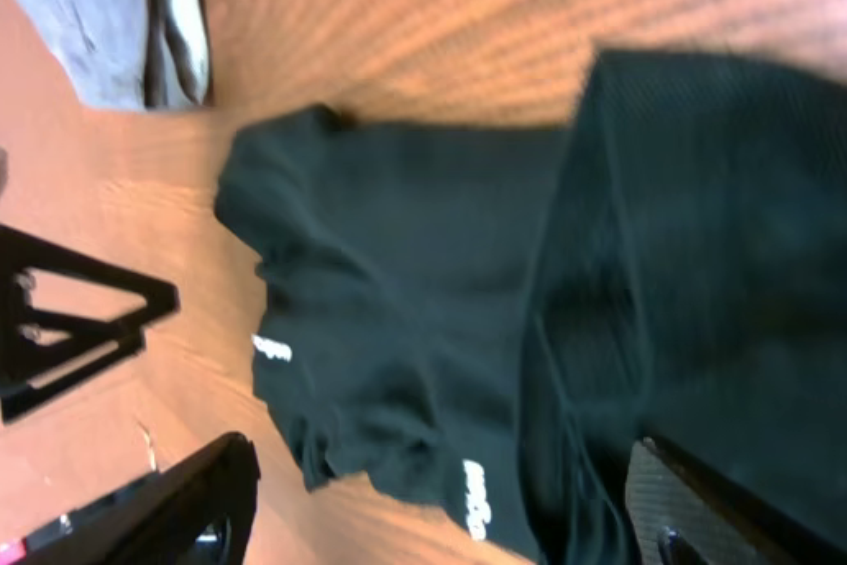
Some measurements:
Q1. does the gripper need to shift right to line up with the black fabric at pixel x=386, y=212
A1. No

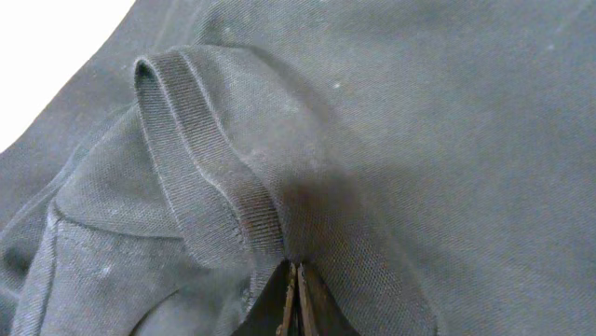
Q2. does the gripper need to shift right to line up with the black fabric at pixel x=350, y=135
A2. Yes

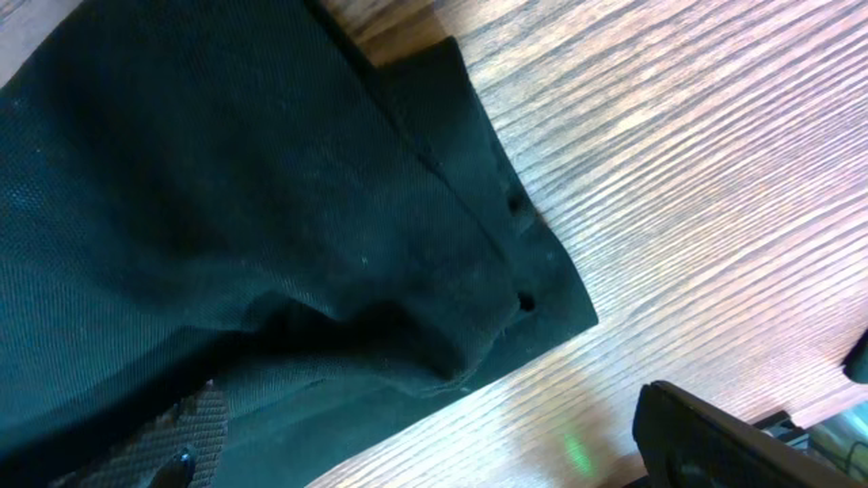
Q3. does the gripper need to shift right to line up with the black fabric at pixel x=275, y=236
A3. No

